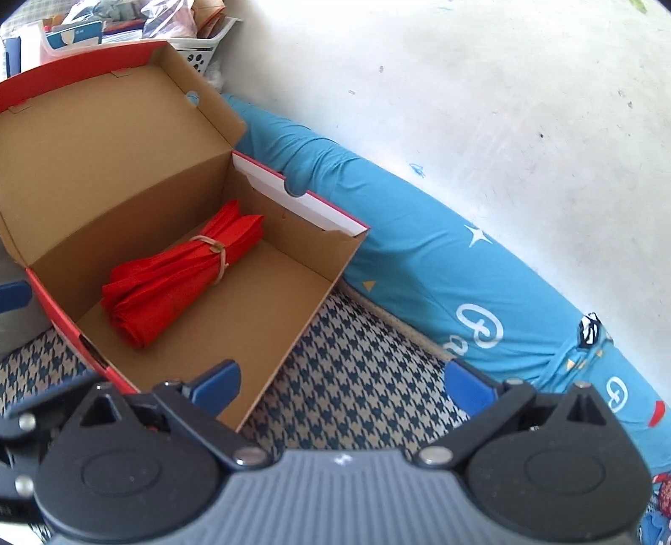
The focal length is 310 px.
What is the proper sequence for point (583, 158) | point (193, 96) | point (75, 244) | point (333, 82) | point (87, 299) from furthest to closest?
point (333, 82), point (193, 96), point (583, 158), point (87, 299), point (75, 244)

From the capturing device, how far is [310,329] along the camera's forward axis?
418 mm

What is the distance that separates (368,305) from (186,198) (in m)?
0.31

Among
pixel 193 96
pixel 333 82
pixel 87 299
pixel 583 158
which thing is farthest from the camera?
pixel 333 82

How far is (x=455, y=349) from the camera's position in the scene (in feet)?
1.50

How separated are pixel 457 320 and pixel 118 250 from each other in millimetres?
475

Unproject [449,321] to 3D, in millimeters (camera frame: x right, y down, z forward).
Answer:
(173, 74, 450)

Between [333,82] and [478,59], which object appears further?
[333,82]

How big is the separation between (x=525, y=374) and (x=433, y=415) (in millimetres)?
182

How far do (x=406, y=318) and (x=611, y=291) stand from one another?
385 mm

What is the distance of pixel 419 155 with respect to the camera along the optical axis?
0.47m

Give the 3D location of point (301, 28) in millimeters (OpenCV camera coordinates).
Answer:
(-64, -448, 441)

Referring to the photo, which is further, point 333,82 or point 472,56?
point 333,82

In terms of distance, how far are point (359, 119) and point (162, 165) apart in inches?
12.75

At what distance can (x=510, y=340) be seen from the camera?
42.1 centimetres

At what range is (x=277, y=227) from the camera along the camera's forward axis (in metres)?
0.47

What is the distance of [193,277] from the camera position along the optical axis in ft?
1.12

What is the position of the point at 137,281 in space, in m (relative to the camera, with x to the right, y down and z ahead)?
(-0.211, 0.007, 0.286)

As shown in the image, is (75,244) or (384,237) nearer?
(75,244)

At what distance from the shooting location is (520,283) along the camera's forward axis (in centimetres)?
41.2

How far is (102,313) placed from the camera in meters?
0.30

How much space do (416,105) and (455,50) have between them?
0.378 ft

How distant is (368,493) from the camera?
4.5 centimetres
